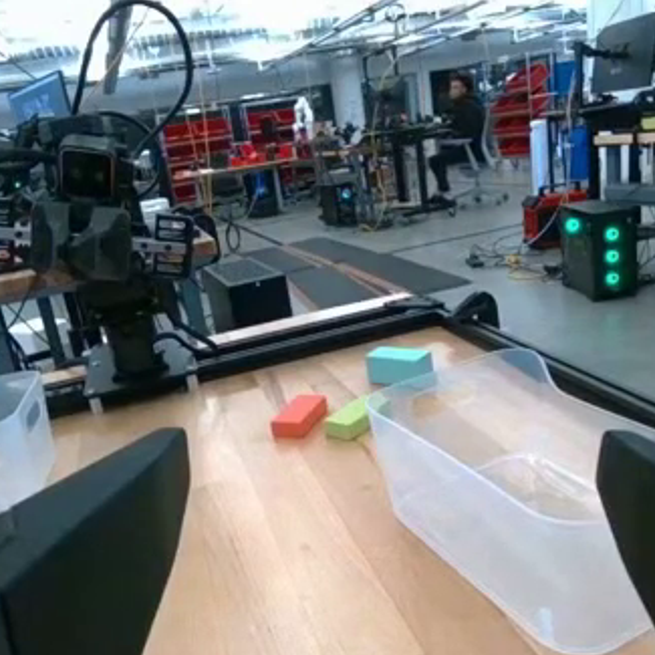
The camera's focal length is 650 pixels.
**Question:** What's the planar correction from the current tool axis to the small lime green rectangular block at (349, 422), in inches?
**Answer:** To center the small lime green rectangular block at (349, 422) on the tool axis, the gripper moves 0.3 in right and 7.6 in down.

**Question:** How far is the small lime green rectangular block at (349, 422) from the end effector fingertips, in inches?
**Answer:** Around 17.4 in to the small lime green rectangular block at (349, 422).

